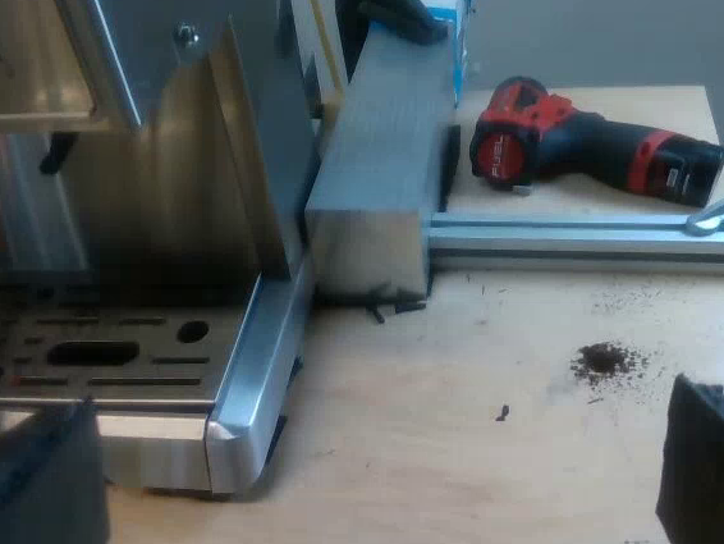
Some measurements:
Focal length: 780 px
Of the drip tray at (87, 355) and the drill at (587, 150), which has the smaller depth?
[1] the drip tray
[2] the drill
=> [1] the drip tray
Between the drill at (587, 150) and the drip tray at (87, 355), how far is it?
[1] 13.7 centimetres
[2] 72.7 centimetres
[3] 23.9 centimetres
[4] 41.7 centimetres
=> [4] 41.7 centimetres
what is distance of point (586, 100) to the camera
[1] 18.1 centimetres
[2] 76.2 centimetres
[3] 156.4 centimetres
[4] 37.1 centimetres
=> [2] 76.2 centimetres
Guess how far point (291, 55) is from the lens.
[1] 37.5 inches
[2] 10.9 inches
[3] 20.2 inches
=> [3] 20.2 inches
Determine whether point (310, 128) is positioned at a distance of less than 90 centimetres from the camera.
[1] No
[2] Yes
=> [2] Yes
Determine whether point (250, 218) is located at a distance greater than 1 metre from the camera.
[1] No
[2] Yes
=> [1] No
